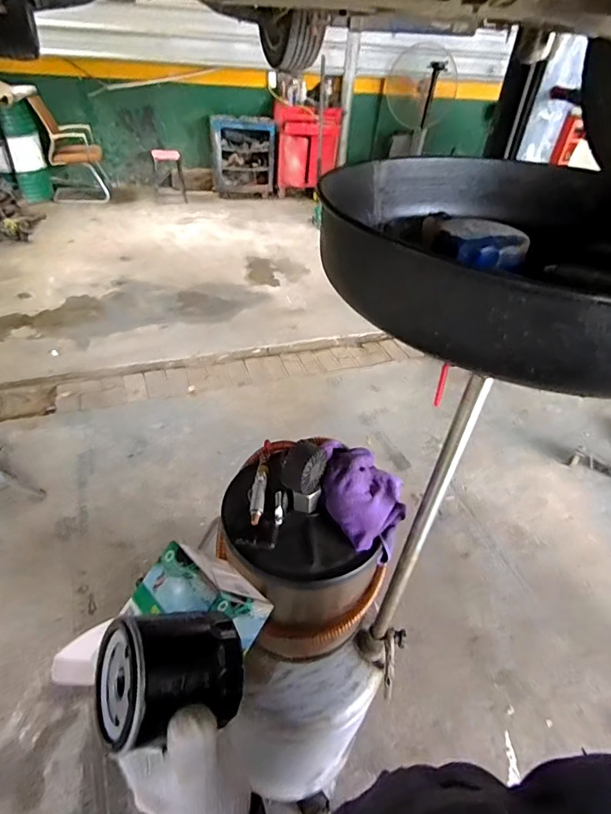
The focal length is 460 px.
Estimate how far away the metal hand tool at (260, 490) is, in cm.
68.5
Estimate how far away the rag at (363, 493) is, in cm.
68.1
